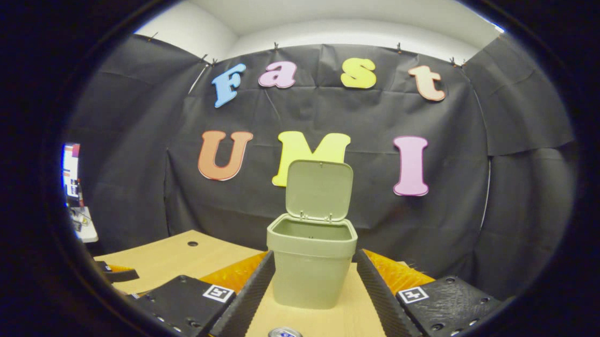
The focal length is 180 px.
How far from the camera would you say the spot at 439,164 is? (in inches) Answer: roughly 23.2 in
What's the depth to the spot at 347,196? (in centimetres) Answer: roughly 48.7 cm
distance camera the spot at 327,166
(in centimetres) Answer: roughly 49.6 cm
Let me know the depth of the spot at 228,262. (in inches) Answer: roughly 22.5 in
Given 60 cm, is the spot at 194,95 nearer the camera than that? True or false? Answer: false
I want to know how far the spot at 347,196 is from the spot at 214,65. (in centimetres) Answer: roughly 136.8 cm
